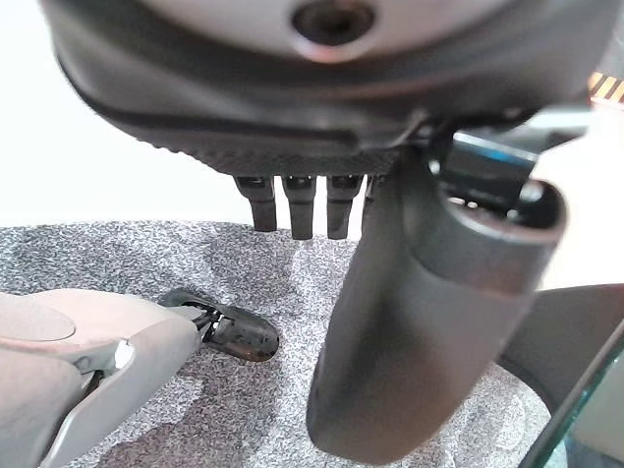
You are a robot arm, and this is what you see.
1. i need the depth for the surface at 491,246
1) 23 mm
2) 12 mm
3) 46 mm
3) 46 mm
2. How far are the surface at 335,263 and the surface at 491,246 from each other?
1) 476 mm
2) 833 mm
1) 476 mm
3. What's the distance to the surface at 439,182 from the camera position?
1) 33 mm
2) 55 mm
2) 55 mm
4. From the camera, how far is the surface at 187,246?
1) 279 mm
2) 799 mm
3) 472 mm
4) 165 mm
3) 472 mm
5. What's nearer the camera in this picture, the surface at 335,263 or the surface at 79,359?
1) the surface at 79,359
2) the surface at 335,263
1) the surface at 79,359
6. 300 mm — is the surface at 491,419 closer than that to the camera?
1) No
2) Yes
1) No
